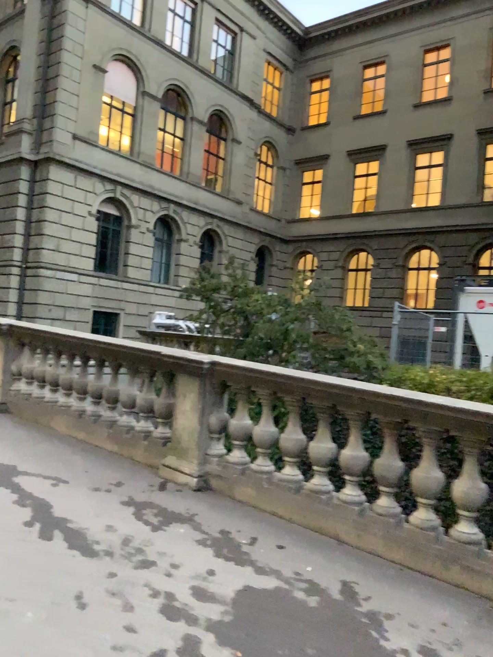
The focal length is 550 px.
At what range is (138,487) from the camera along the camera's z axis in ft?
13.9

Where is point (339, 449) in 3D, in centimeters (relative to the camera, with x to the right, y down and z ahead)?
(64, 88, 377)

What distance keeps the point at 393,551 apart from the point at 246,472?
1.23 meters

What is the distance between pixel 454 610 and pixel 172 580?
1.51 meters

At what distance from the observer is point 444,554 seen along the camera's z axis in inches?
127

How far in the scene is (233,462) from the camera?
4.26 m

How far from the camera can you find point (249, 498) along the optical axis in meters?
4.11

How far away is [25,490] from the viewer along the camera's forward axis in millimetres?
3982

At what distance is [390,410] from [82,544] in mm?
2047

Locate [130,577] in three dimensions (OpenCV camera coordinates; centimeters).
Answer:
(-61, 137, 292)

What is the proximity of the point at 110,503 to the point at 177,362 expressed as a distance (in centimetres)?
125

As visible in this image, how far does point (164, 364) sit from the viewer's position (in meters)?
4.81

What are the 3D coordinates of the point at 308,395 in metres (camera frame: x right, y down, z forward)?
(0.45, 0.53, 3.89)

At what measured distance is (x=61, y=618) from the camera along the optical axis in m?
2.50

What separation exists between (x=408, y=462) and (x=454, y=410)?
1.61 feet

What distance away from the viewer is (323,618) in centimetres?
272

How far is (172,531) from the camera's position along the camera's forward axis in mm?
3535
